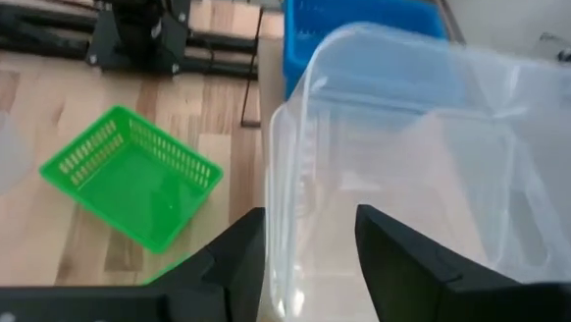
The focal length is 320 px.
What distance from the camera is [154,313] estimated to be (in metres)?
0.035

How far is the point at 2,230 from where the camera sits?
0.335m

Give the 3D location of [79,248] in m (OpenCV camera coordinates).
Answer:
(-0.227, 0.097, 0.345)

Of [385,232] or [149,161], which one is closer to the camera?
[385,232]

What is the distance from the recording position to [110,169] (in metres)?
0.393

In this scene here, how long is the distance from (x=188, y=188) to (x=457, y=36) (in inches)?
97.46

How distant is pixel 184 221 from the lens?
33.4 centimetres

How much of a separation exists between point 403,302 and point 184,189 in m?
0.365

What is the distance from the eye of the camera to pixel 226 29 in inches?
21.66

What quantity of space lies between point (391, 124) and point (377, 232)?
20.0 centimetres

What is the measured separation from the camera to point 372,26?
332 mm

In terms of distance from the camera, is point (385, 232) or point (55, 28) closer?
point (385, 232)

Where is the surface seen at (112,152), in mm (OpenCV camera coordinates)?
(-218, -10, 396)

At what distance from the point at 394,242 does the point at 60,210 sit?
40.2 cm

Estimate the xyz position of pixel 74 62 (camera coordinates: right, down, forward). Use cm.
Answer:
(-30.4, -14.2, 45.2)

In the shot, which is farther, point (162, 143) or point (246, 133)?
point (246, 133)

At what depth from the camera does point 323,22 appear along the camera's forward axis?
12.99 inches

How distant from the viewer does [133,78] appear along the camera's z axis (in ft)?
1.521

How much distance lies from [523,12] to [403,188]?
10.904ft

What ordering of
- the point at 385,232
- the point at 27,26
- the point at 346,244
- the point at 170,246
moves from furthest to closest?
the point at 27,26
the point at 170,246
the point at 346,244
the point at 385,232

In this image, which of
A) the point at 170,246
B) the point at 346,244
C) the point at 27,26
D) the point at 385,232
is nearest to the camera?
the point at 385,232

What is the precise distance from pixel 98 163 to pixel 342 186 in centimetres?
30.2

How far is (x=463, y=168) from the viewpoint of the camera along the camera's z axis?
0.918ft
